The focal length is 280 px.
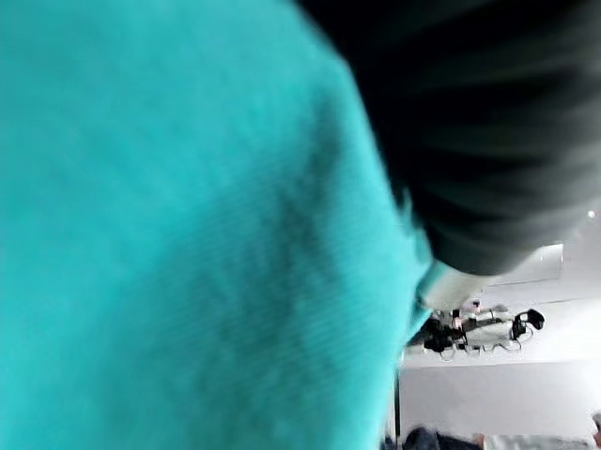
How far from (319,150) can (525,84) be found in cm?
5.4

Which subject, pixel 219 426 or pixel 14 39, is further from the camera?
pixel 219 426

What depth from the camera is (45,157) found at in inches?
1.63

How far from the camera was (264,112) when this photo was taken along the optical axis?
0.071m

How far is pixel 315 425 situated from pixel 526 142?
0.095 meters

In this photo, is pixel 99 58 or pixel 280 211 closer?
pixel 99 58

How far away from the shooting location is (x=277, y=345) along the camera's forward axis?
73 mm

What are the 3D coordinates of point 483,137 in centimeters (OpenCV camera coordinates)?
(4.9, -2.7, 8.0)

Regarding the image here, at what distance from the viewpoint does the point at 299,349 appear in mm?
74

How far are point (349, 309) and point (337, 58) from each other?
6.6cm

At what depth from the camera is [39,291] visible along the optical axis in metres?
0.043

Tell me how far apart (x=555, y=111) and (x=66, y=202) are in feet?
0.360

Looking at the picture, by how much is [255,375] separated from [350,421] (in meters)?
0.032

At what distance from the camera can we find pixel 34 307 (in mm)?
42

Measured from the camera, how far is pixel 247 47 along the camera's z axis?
6.4cm

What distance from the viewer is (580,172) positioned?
0.086m

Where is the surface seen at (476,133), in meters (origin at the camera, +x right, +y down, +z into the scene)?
(0.047, -0.028, 0.080)

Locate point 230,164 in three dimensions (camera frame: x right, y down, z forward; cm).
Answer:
(-1.8, -1.6, 6.5)

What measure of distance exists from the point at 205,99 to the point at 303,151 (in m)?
0.025

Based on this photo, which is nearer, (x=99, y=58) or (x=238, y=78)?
(x=99, y=58)

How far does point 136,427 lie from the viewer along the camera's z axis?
60 millimetres
